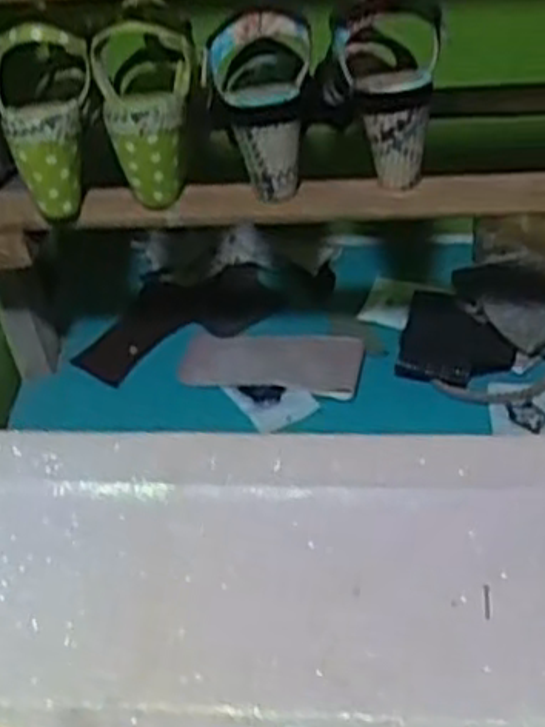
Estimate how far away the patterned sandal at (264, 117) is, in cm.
78.0
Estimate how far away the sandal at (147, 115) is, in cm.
78.8
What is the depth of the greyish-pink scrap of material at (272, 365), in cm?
105.2
